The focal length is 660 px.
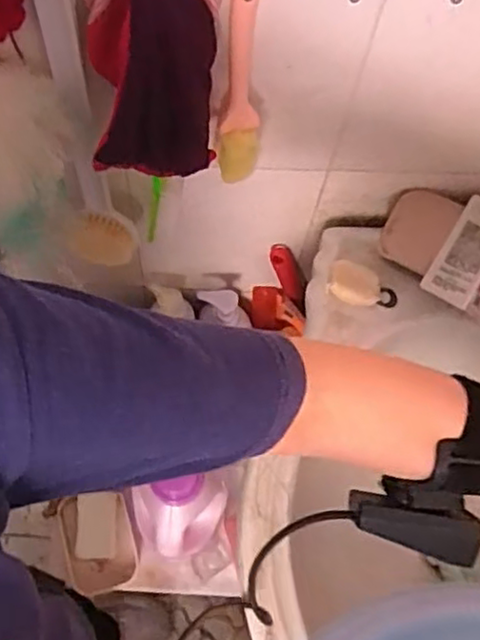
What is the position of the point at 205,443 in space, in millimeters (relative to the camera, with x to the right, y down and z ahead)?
(-17, 54, 302)

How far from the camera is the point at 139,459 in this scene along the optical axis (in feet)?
0.96

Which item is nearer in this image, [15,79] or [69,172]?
[15,79]

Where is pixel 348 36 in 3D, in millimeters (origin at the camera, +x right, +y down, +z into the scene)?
(75, -199, 465)

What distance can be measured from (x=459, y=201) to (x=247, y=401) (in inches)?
16.76

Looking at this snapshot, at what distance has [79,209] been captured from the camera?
2.037 feet

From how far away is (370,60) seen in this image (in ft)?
1.62

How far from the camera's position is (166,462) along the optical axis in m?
0.30

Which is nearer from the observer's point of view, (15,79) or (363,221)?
(15,79)

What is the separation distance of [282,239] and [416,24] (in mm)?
321

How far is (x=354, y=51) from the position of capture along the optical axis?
18.97 inches

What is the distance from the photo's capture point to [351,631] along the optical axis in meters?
0.43

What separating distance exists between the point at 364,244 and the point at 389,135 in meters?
0.13

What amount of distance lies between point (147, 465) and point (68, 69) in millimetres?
311

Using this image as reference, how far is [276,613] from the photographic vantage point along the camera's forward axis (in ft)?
1.96

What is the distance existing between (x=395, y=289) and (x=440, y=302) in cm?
4.2

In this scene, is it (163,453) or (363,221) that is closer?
(163,453)

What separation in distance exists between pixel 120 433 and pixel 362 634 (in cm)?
24.7

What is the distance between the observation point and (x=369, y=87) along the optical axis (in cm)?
52.1

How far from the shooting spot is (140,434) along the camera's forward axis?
0.27 meters

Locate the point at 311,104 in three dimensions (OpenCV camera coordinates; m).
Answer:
(0.057, -0.175, 0.538)

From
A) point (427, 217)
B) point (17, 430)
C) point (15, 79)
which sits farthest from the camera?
point (427, 217)

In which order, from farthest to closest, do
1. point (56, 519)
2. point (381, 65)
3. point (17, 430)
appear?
point (56, 519), point (381, 65), point (17, 430)
